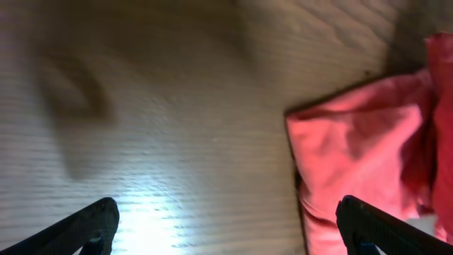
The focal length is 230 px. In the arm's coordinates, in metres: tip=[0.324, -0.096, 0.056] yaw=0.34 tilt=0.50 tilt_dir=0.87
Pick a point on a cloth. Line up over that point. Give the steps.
Cloth: at (364, 141)
Spot straight below the gripper: (183, 157)
Error right in the image ≈ 0.150 m
Error up in the image ≈ 0.001 m
Image right, in the arm's axes = (cos(yaw), sin(yaw)) = (cos(0.34), sin(0.34)) = (0.943, 0.333)
Image up, in the arm's axes = (-sin(yaw), cos(yaw)) = (-0.333, 0.943)
Move = error right × image right + error up × image up = 0.150 × (0.943, 0.333) + 0.001 × (-0.333, 0.943) = (0.141, 0.051) m
Goal = tip + move = (0.324, -0.096) + (0.141, 0.051) = (0.465, -0.045) m
Length of the move = √(0.141² + 0.051²) = 0.150 m
Lined up already (within 0.02 m)? 0.150 ≥ 0.02, so no
